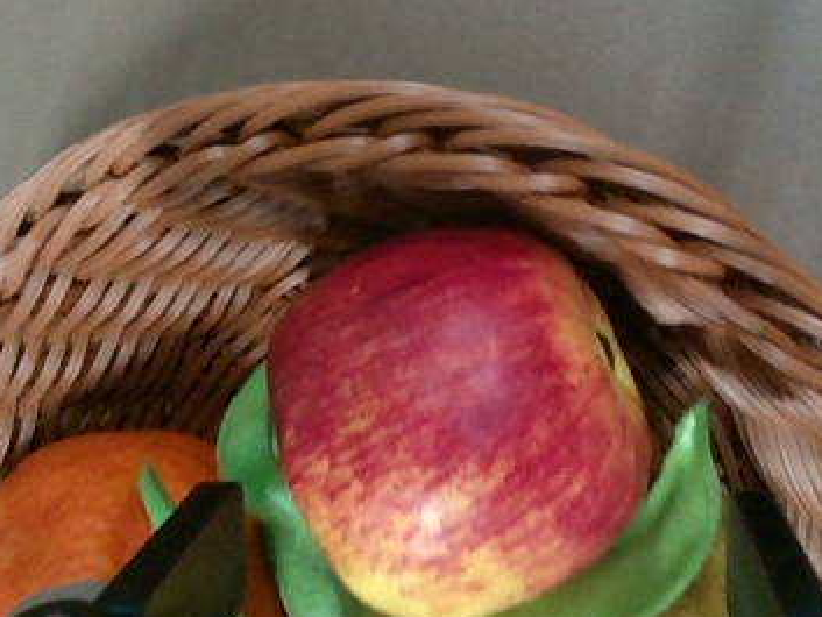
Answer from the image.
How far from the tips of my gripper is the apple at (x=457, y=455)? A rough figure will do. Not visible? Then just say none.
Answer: 30 millimeters
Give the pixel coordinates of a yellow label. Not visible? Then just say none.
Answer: none
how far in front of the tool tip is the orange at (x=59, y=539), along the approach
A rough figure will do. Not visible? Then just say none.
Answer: 16 millimeters
